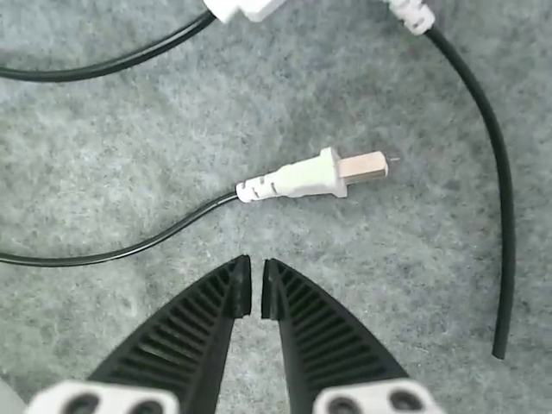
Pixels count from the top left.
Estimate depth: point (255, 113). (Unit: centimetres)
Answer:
Point (255, 113) lies at roughly 14.6 cm from the camera.
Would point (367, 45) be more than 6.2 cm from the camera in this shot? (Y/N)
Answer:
Y
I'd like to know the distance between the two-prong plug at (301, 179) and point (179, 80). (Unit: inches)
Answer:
Measured point to point, the two-prong plug at (301, 179) and point (179, 80) are 2.4 in apart.
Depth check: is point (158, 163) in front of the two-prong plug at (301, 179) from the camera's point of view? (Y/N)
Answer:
N
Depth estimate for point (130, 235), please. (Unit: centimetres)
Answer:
Seen from the camera, point (130, 235) lies at a depth of 15.8 cm.
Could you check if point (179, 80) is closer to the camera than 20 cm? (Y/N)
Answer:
Y
